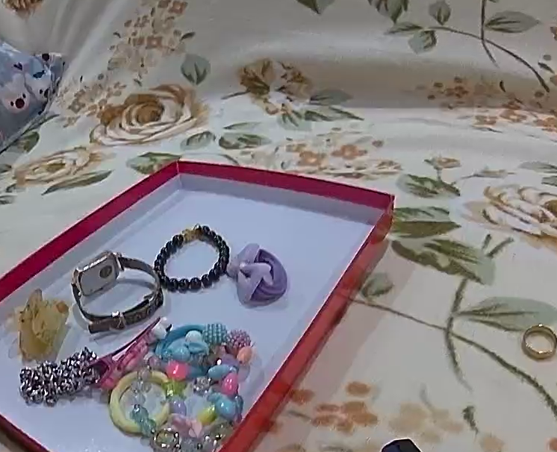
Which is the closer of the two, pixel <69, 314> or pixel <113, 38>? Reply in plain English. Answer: In the comparison between pixel <69, 314> and pixel <113, 38>, the closer to the camera is pixel <69, 314>.
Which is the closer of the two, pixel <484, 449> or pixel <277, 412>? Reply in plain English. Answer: In the comparison between pixel <484, 449> and pixel <277, 412>, the closer to the camera is pixel <484, 449>.
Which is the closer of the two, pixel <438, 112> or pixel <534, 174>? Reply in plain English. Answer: In the comparison between pixel <438, 112> and pixel <534, 174>, the closer to the camera is pixel <534, 174>.
